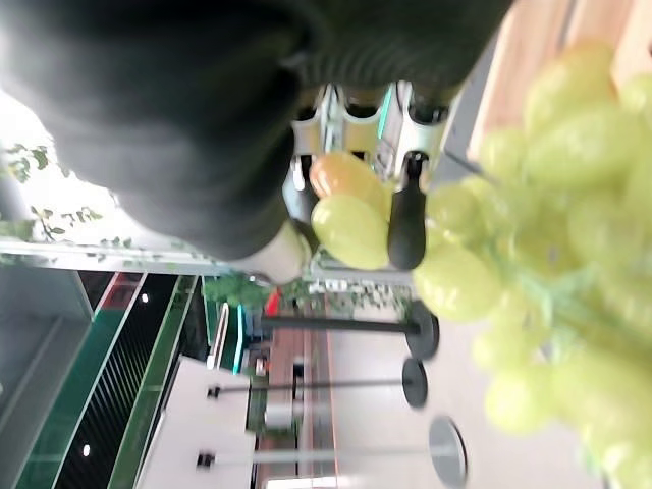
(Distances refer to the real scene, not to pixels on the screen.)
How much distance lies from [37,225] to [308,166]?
110.0 cm

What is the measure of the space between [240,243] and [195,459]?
1143mm

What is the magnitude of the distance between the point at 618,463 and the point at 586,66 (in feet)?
0.37

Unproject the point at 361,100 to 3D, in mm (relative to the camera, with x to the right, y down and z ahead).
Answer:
(18, -58, 118)

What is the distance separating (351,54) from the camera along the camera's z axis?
0.205 ft

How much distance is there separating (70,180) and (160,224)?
1026 mm

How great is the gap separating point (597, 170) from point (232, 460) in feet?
4.00

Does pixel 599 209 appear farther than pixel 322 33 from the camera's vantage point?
Yes

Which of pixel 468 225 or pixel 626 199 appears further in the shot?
pixel 468 225

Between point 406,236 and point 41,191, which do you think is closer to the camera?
point 406,236

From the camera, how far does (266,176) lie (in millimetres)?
68

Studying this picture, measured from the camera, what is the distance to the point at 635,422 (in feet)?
0.22

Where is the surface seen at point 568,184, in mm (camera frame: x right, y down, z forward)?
(79, -23, 99)

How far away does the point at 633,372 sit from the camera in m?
0.07

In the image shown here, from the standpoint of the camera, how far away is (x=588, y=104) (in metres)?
0.10

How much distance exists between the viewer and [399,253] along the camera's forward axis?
0.11 meters

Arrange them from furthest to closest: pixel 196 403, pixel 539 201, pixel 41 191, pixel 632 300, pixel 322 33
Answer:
1. pixel 196 403
2. pixel 41 191
3. pixel 539 201
4. pixel 632 300
5. pixel 322 33

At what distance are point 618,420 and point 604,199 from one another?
6.1 cm

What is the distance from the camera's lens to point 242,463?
3.502ft

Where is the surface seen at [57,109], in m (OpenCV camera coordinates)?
(-0.036, -0.022, 0.047)

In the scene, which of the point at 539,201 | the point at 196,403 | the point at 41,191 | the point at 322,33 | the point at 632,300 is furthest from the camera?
the point at 196,403

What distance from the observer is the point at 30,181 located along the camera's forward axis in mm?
855

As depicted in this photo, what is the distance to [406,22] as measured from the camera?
59 mm
